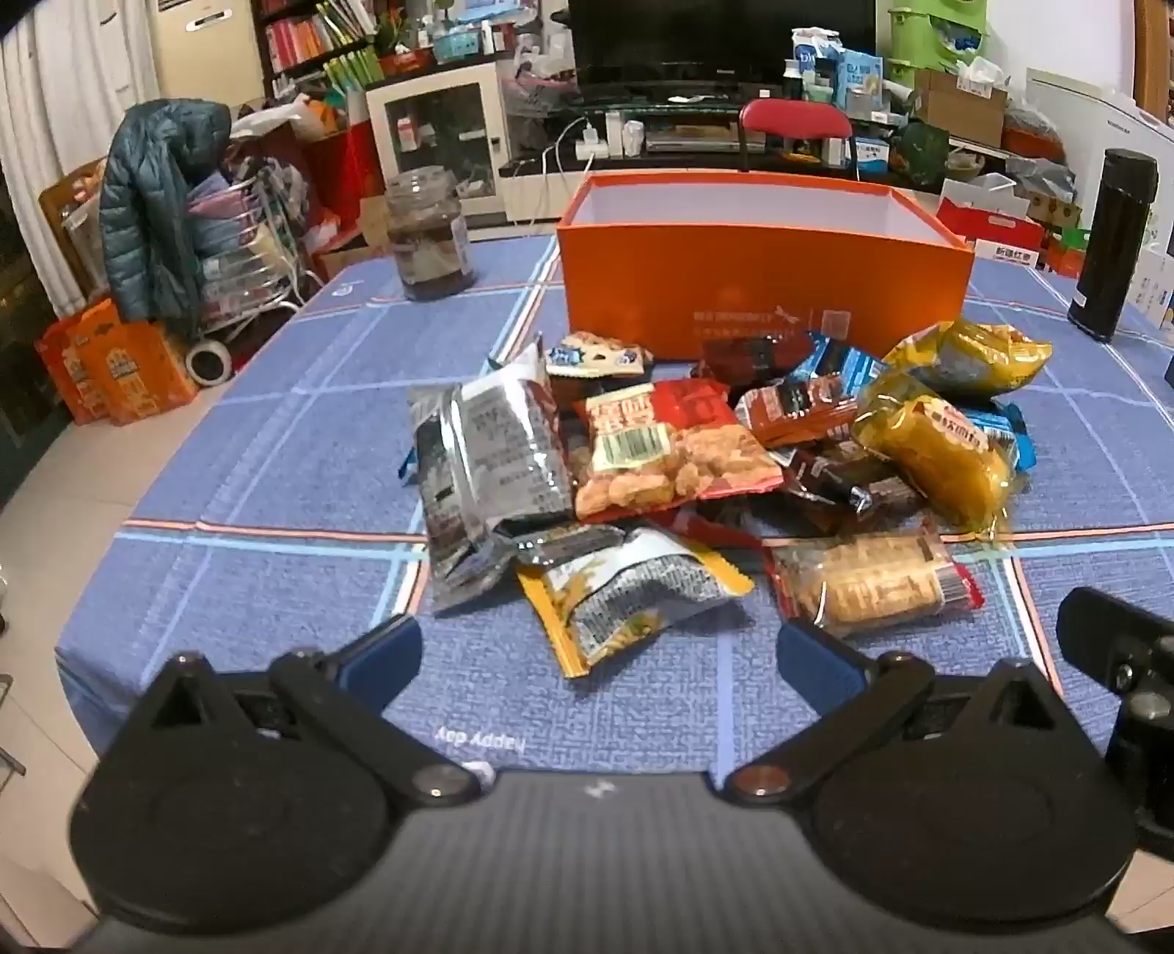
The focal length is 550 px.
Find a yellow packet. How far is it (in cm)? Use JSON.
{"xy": [605, 601], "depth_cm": 20.8}
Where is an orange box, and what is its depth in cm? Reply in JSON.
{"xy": [670, 260], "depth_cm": 32.6}
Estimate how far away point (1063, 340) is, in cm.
39.6
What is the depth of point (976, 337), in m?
0.26
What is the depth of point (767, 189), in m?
0.42
